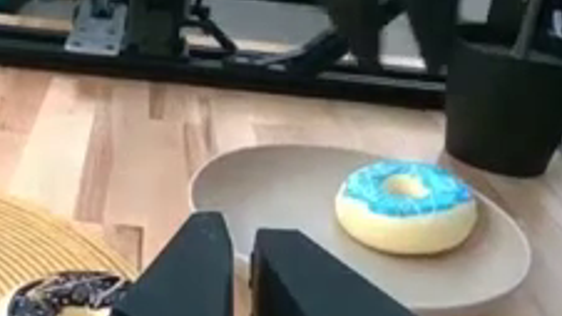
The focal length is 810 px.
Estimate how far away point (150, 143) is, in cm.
69.2
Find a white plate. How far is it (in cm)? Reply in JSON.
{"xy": [272, 187], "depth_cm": 58.1}
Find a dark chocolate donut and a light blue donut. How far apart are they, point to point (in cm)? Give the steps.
Dark chocolate donut: pixel (73, 289), depth ≈ 36.9 cm
Light blue donut: pixel (448, 192), depth ≈ 49.9 cm
Offset across the image ≈ 21.8 cm
Depth offset = 49.9 - 36.9 = 13.0 cm
Distance = √(offset across the image² + depth offset²) = √(21.8² + 13.0²) = 25.4 cm
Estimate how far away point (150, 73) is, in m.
0.858
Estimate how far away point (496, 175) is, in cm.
70.7
